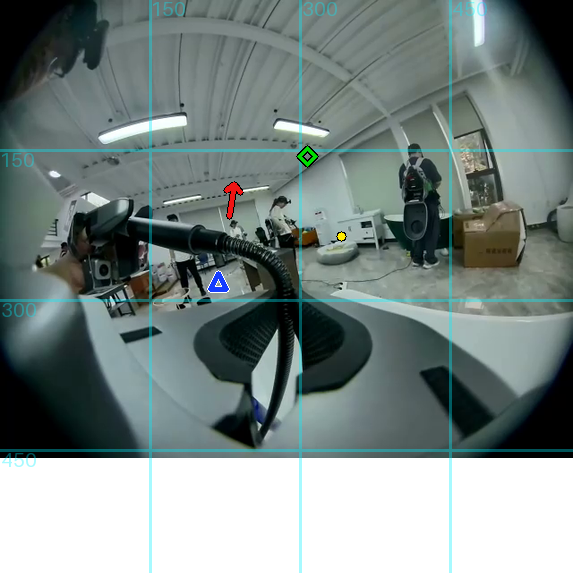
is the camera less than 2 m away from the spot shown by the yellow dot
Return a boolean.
false
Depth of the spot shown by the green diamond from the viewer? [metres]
approx. 3.78 m
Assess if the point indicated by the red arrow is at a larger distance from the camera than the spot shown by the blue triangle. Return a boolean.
true
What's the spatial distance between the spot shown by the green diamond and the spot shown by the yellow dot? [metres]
approx. 2.50 m
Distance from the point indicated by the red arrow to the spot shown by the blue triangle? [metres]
approx. 2.81 m
